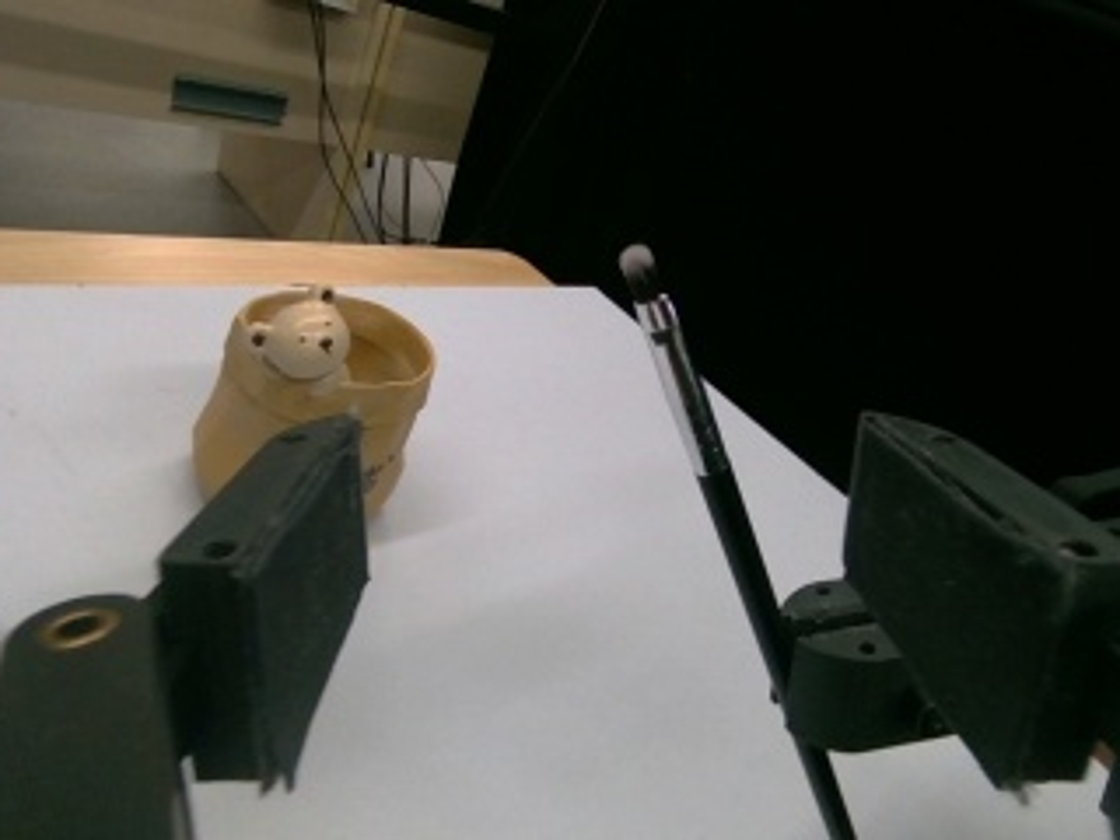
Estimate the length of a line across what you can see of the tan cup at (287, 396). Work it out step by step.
Physical span ~ 7.6 cm
Opposite edges: (216, 389), (417, 410)
Span in pixels = sqrt((417 - 216)**2 + (410 - 389)**2) = 202 px
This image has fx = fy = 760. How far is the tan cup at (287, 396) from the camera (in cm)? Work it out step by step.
Distance from the camera = focal length * physical span / span in pixels = 760 * 7.6 / 202 = 28.6 cm
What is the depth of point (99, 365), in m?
0.346
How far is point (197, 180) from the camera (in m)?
1.979
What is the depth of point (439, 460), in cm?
38.3
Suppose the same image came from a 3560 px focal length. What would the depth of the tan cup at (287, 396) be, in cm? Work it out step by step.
Distance from the camera = focal length * physical span / span in pixels = 3560 * 7.6 / 202 = 133.9 cm
